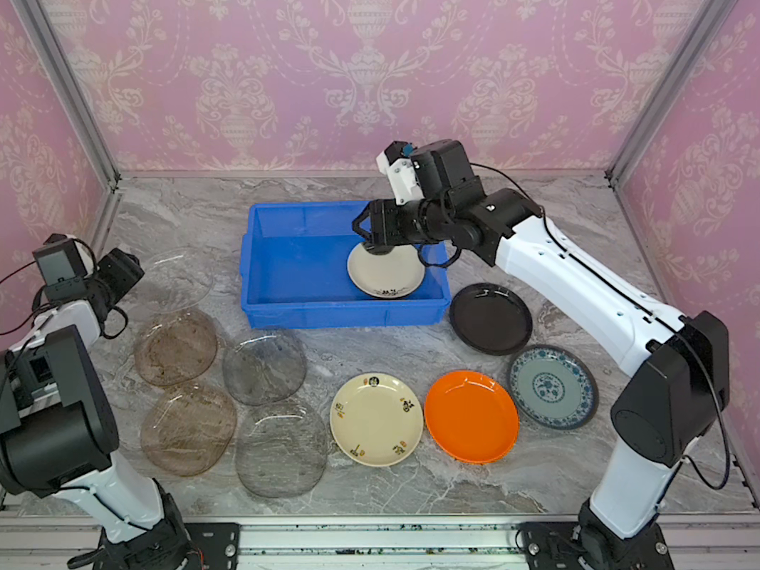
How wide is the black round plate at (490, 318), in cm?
14.7
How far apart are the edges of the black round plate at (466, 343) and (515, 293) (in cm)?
13.8
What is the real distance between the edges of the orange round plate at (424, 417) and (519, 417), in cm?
15.5
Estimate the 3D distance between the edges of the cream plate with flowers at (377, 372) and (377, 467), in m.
0.15
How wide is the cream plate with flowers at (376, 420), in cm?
15.6
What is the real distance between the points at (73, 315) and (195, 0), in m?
0.61
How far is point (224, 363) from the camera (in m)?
0.93
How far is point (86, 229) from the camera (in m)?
1.19
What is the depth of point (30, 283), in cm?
96.9
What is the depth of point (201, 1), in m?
0.95
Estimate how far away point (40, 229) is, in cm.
100.6
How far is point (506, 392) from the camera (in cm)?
88.8
